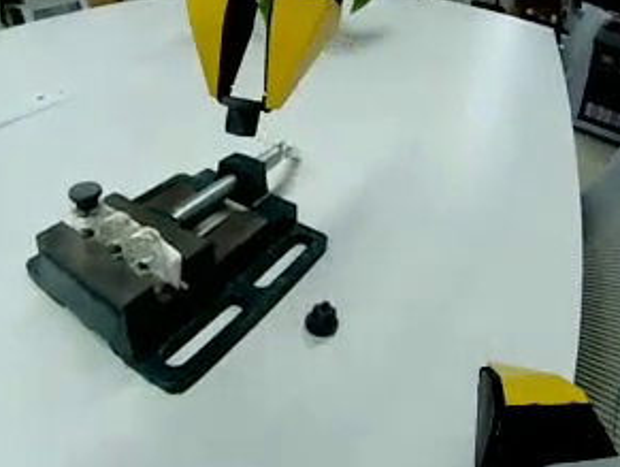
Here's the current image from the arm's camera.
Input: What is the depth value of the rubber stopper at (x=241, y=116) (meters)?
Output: 0.168
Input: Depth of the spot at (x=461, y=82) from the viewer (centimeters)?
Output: 67.0
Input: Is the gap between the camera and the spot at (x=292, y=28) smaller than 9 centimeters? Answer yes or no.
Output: No.
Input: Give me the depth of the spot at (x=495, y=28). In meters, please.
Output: 1.240
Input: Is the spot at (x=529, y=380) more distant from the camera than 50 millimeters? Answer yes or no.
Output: Yes.
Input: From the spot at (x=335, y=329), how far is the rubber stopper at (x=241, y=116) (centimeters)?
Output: 13.4
